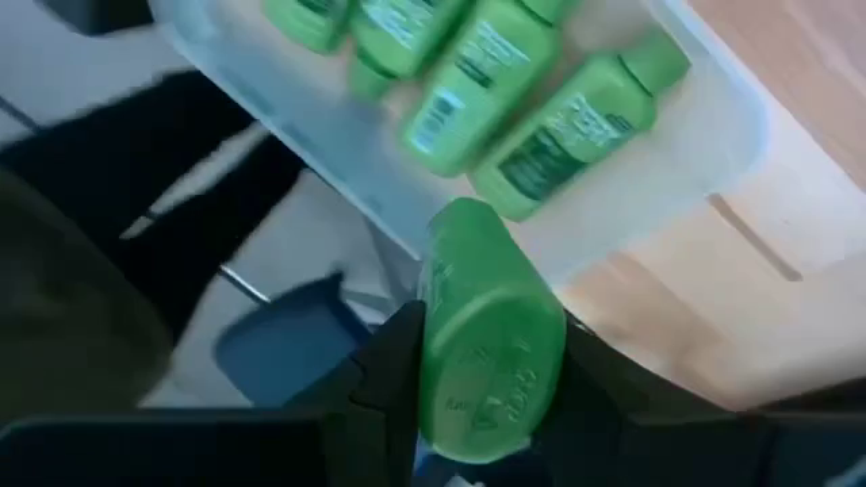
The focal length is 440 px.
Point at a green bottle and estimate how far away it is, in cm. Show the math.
Position in the image: (486, 325)
Opposite edges: (423, 329), (564, 333)
Span in the image = √((564 - 423)² + (333 - 329)²) = 141 px
Physical span ≈ 2.6 cm
Distance = focal length · physical span / span in the image = 440 · 2.6 / 141 = 8.1 cm
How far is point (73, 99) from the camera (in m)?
1.395
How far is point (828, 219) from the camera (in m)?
0.192
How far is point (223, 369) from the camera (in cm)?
104.6
